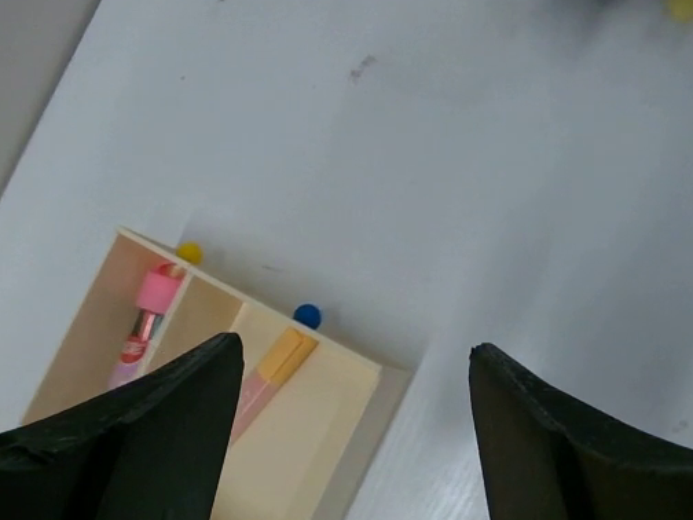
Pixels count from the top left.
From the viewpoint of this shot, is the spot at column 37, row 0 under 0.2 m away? No.
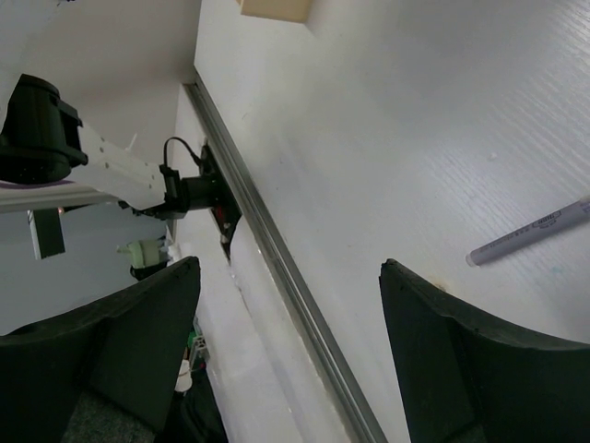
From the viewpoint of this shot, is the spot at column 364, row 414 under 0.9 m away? Yes.
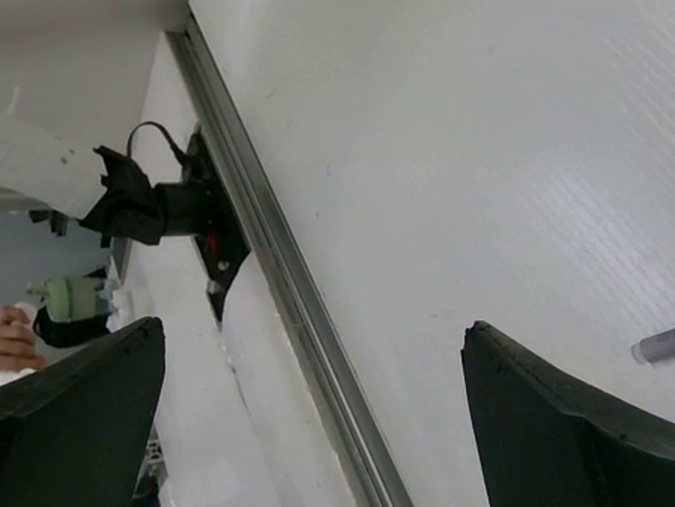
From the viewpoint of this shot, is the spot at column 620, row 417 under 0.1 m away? Yes.
